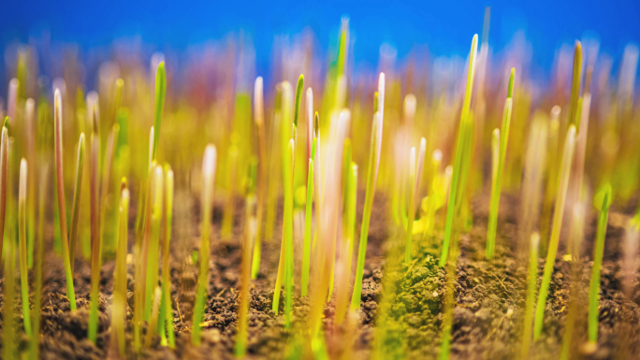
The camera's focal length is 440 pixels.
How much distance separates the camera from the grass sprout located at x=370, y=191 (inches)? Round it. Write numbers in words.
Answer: Four inches.
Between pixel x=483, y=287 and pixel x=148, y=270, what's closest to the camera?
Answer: Pixel x=148, y=270.
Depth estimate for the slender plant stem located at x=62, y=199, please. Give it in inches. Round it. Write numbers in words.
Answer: Four inches.
